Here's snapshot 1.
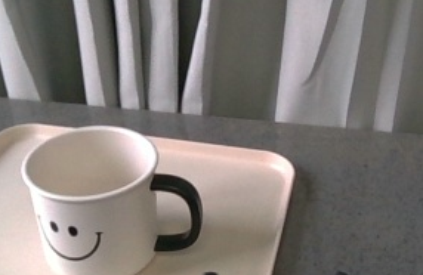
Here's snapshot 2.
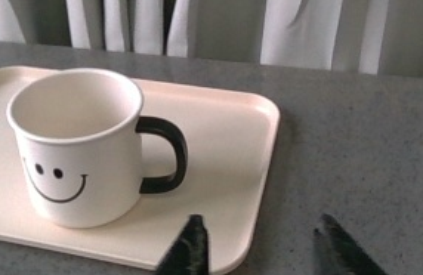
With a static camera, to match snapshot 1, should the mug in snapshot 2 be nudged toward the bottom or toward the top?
toward the bottom

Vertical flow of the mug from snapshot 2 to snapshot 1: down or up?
down

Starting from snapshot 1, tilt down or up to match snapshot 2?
down

